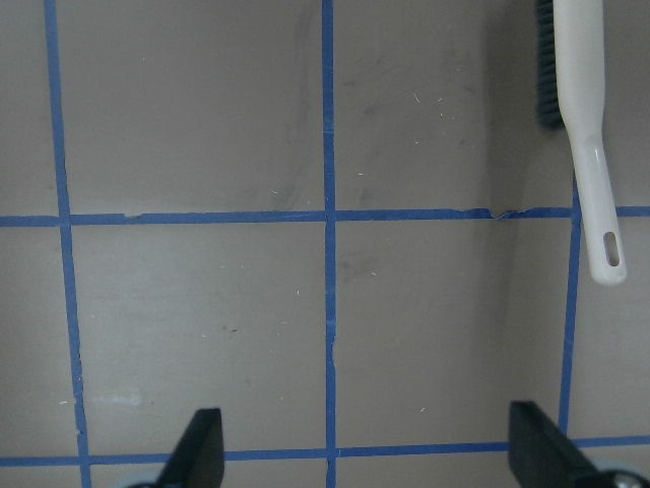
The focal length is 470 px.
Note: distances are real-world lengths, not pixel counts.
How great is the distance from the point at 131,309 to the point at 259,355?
128 millimetres

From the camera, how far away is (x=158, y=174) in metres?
0.429

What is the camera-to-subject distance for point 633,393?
1.574 ft

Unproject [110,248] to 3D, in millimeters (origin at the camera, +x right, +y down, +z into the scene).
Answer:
(-200, 3, 437)

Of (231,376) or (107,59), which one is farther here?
(231,376)

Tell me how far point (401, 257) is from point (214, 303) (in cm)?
18.3

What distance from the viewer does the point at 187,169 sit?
42.9 centimetres

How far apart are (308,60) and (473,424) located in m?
0.388

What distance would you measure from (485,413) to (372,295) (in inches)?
6.71

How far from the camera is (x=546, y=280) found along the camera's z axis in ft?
1.505

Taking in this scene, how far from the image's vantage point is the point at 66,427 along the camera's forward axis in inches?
18.11

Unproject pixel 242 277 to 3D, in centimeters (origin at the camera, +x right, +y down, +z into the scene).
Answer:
(-7.9, 2.9, 44.6)

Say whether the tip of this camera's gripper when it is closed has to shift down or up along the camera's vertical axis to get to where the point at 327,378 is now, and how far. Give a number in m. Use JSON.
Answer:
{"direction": "down", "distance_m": 0.073}

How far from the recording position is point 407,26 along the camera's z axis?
42.0cm

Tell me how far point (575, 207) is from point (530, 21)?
17.6 cm

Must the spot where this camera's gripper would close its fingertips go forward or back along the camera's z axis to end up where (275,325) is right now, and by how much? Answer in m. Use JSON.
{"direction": "forward", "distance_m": 0.293}

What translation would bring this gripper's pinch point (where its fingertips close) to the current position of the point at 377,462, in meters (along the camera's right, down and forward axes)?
(0.040, 0.162, 0.318)

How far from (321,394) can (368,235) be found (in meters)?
0.165

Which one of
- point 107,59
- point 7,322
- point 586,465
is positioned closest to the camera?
point 586,465

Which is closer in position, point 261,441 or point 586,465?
point 586,465

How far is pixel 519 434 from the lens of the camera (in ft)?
0.451

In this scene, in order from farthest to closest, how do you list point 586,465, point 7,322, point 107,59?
point 7,322 → point 107,59 → point 586,465

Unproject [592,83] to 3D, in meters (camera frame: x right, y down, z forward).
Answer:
(0.217, -0.132, 0.382)

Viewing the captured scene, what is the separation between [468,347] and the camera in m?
0.465

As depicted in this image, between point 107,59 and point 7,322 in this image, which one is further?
point 7,322

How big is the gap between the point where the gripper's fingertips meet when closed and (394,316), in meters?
0.302

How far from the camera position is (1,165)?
42.2 cm
